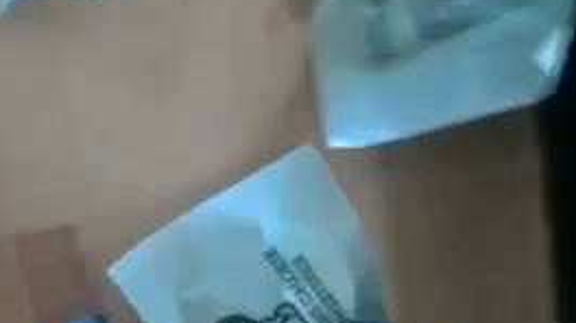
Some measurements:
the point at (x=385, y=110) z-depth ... 10 cm
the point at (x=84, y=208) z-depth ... 10 cm
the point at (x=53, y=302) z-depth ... 10 cm
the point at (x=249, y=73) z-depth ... 10 cm
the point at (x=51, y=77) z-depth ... 10 cm
